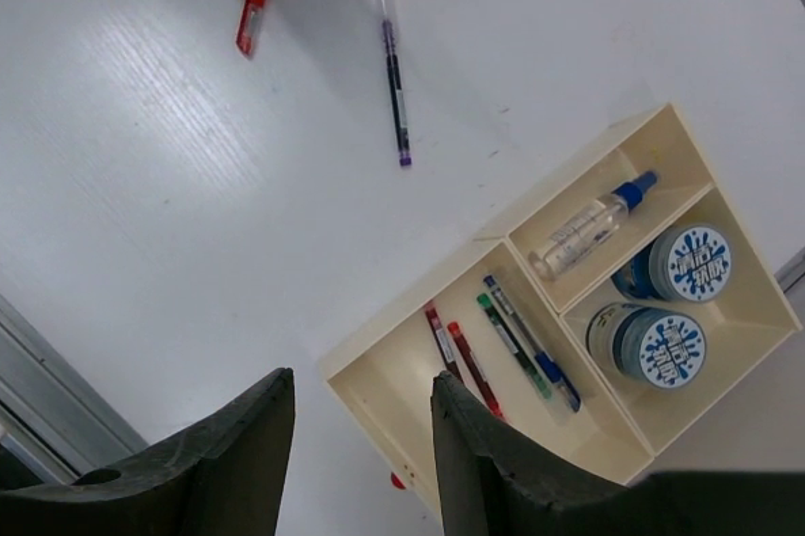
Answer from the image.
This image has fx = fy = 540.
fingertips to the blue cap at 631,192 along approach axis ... 285 mm
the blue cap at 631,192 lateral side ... right
